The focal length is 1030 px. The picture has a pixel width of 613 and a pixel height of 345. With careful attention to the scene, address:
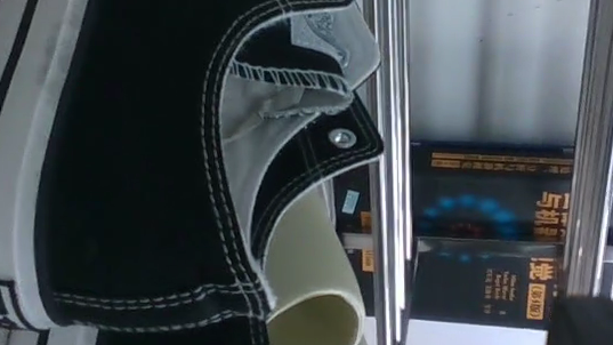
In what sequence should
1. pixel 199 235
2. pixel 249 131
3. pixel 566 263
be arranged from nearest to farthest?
pixel 199 235
pixel 249 131
pixel 566 263

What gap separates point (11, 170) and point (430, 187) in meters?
0.619

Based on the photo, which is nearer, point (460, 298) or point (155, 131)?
point (155, 131)

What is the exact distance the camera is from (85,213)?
25.8 cm

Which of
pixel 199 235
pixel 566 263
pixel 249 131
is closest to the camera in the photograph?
pixel 199 235

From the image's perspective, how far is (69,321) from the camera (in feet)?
0.872

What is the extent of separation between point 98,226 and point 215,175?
31mm

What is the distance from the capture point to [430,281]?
2.859 feet

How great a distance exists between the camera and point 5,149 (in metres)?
0.256

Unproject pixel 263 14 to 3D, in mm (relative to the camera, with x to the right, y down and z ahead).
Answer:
(-12, -44, 286)

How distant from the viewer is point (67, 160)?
259mm

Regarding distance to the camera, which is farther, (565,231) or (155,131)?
(565,231)

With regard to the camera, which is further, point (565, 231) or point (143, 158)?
point (565, 231)

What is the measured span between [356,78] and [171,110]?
0.256ft

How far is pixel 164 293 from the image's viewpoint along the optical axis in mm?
256

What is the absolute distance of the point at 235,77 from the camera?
299mm

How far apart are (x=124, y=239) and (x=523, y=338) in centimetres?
68.4

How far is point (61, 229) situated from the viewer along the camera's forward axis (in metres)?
0.257

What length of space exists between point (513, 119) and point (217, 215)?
0.638 metres

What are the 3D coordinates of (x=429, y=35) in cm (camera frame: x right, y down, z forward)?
(10.0, -11.1, 83.4)

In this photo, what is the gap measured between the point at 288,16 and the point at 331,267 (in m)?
0.182

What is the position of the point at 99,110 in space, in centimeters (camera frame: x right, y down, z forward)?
(-5.3, -1.6, 26.4)

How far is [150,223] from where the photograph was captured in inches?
10.12
